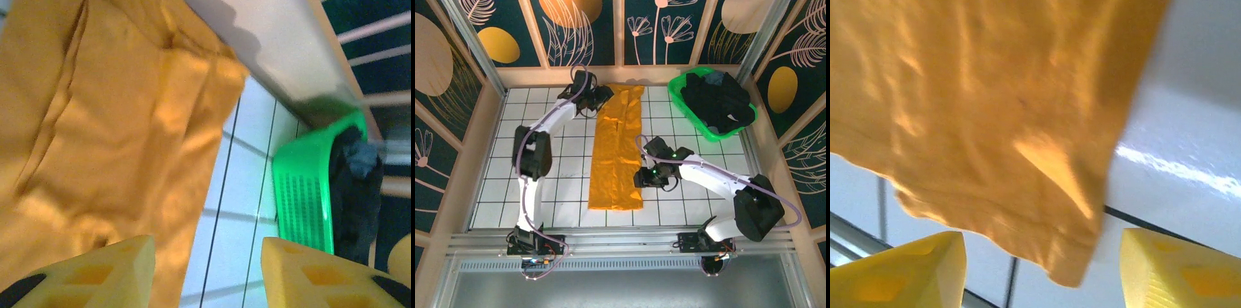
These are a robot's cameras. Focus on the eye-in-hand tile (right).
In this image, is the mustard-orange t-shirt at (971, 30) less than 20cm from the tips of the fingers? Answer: Yes
